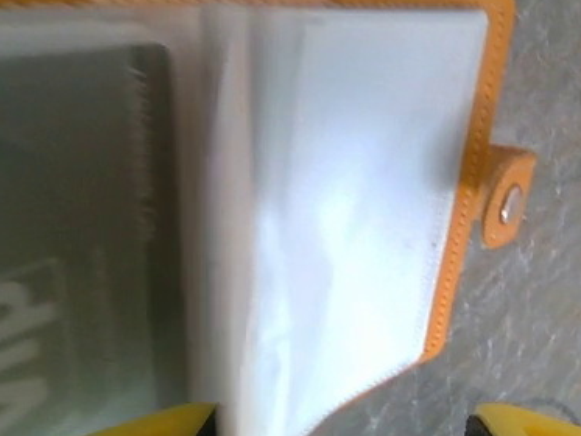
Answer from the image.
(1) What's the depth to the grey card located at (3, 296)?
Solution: About 8.4cm.
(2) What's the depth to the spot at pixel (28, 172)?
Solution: About 8.1cm.
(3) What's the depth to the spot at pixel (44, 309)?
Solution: About 8.9cm.
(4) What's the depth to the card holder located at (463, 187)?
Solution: About 14.9cm.
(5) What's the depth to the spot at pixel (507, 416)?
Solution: About 8.2cm.
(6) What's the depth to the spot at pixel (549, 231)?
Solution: About 23.4cm.
